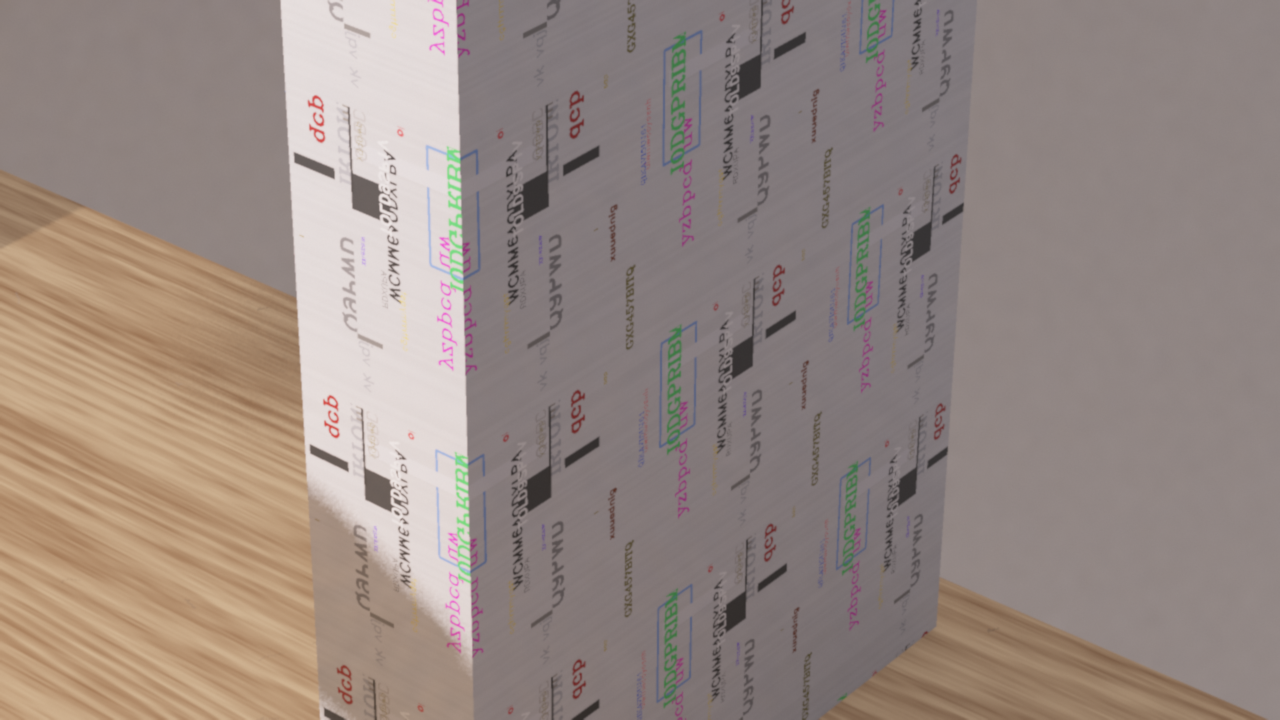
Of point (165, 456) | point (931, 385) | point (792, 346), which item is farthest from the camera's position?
point (165, 456)

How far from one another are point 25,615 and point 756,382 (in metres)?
0.263

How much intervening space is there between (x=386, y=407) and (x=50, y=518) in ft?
0.948

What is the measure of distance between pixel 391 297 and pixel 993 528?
4.886 ft

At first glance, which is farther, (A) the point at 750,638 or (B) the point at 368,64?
(A) the point at 750,638

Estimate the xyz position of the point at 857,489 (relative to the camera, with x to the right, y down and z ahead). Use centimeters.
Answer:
(6.1, 3.6, 91.8)

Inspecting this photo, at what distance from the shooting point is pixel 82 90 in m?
2.771

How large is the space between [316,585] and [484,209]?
5.25 inches

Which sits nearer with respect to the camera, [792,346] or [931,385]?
[792,346]

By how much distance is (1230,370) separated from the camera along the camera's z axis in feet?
7.843

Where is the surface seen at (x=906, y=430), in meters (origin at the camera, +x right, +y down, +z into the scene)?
(0.076, 0.020, 0.929)

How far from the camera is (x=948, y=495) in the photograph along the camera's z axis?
7.370 ft

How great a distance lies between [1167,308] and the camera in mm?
2467

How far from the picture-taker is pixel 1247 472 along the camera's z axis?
2274mm

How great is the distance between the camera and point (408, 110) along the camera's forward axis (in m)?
0.728

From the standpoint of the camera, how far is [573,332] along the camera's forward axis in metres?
0.781

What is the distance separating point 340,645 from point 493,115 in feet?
0.546

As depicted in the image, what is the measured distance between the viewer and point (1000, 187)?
2632 mm

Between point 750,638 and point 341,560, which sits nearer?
point 341,560

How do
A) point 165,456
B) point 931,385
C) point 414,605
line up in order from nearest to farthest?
point 414,605 < point 931,385 < point 165,456

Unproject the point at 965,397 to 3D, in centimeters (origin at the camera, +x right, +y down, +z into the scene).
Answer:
(23.4, 2.7, 235.6)

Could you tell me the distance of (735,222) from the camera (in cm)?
82.1

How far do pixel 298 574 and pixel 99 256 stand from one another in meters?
0.218
